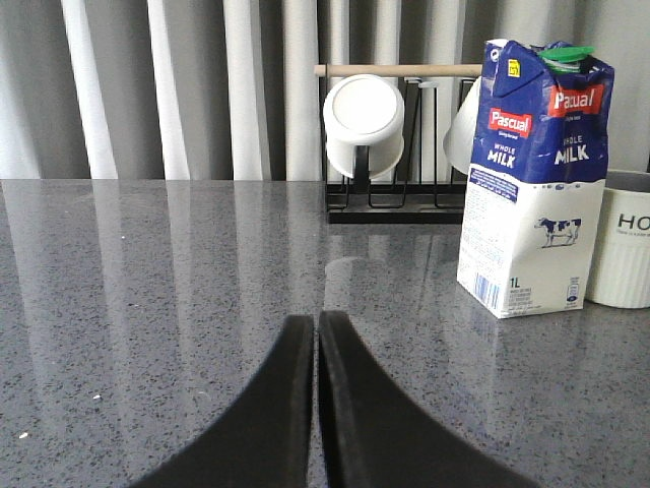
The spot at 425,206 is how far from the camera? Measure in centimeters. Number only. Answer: 63.3
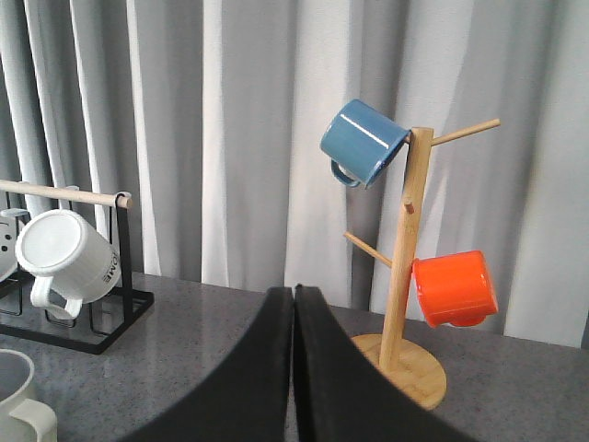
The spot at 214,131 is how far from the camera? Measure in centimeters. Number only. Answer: 63.2
